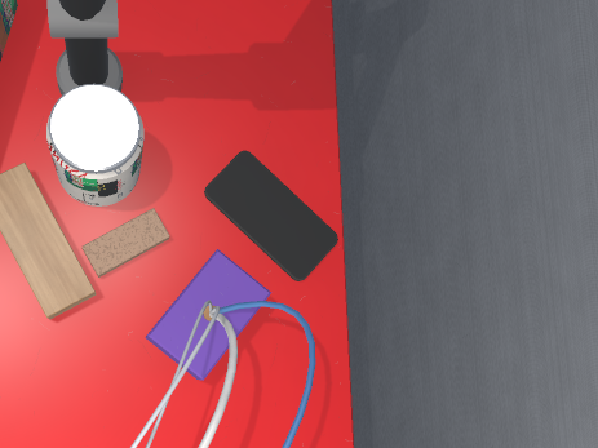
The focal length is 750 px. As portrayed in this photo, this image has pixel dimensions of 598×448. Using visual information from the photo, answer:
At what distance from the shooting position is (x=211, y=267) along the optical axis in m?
0.727

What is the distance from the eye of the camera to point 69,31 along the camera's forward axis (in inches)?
24.34

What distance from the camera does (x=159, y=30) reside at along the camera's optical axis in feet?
2.724

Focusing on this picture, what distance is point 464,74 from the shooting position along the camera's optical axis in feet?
3.527

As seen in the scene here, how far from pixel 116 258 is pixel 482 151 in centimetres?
52.4

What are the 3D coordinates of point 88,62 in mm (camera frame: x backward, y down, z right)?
(-697, -153, -199)

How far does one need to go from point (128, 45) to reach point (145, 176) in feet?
0.489

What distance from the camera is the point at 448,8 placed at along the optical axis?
1.126 metres

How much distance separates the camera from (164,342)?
70.3cm

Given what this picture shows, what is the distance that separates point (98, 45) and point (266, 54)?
0.235 meters

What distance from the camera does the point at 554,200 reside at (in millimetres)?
857

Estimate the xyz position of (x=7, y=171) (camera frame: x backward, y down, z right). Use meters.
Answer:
(-0.728, -0.053, -0.291)

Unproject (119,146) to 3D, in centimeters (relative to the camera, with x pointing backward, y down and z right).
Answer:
(-65.2, -6.9, -15.9)

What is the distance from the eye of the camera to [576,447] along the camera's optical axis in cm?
81.2

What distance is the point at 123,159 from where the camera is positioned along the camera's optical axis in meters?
0.651
